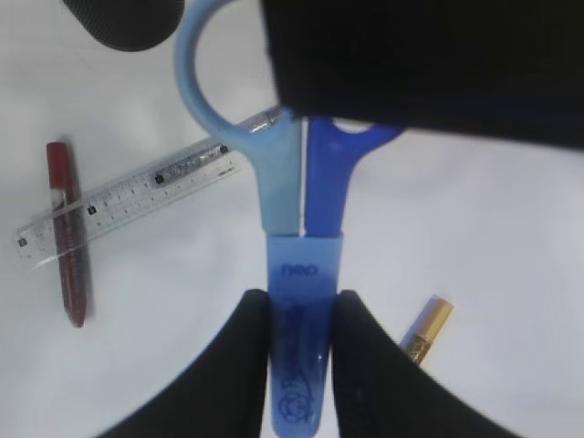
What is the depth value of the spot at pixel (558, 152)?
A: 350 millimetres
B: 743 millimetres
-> A
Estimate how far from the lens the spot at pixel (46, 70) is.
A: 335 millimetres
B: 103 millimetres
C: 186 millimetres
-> A
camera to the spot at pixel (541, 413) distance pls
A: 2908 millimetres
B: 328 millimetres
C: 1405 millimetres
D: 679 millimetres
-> B
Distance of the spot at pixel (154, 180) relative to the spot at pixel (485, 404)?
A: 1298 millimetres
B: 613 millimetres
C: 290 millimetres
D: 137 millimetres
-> C
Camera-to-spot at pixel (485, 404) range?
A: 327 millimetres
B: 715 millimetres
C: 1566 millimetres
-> A
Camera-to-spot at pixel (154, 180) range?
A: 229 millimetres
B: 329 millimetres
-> B
